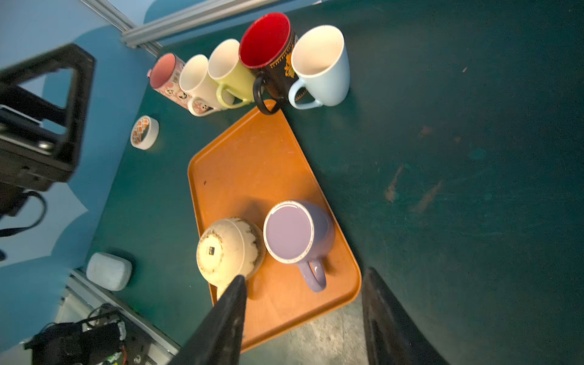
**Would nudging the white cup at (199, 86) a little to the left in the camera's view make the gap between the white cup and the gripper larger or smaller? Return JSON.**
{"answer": "larger"}

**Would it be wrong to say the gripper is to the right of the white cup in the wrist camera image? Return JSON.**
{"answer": "no"}

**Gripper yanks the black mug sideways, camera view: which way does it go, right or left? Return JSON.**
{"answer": "right"}

